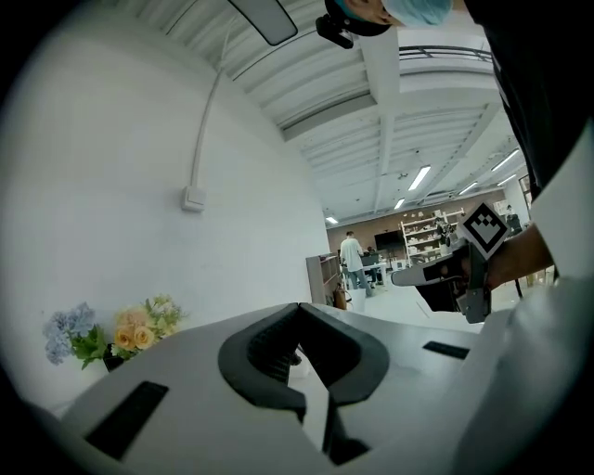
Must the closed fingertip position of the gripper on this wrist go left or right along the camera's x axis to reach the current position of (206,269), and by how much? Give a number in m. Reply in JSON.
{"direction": "left", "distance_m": 0.388}

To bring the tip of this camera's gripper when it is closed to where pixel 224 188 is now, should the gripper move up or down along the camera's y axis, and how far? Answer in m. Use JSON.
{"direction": "up", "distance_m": 0.293}

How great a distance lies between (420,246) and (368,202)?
2.834m

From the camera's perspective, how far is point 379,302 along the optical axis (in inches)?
116.07

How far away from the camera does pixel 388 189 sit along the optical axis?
12.560 ft

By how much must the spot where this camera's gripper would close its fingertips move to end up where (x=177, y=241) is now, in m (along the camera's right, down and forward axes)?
(-0.455, -0.024, 0.314)

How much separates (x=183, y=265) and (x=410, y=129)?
10.956 ft

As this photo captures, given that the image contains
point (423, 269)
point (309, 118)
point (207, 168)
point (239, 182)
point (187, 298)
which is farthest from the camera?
point (309, 118)

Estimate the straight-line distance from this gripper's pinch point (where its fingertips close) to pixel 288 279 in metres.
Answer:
0.988

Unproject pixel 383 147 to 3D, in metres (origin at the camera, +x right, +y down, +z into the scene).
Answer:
(1.582, -1.586, 2.100)

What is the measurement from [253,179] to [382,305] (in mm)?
3614

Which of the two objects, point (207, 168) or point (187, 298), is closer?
point (187, 298)

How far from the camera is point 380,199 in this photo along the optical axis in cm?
435.5

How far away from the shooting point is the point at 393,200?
176.18 inches

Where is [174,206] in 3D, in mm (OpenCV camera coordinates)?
(-477, -105, 428)

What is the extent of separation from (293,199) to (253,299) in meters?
1.077

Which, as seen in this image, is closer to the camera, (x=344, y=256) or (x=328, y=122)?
(x=328, y=122)

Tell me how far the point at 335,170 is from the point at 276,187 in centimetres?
218.7

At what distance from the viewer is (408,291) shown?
2995 millimetres

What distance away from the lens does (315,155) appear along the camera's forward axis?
2.321 m

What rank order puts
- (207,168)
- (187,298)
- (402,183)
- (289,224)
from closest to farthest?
(187,298) → (207,168) → (289,224) → (402,183)

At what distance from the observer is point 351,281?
3.465 meters

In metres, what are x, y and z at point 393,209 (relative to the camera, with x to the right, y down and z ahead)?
(3.738, -0.966, 4.838)

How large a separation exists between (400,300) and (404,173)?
126.79 inches

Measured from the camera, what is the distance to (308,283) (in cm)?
136.7

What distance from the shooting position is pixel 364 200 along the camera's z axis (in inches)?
179.40

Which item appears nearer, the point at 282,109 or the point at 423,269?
the point at 423,269
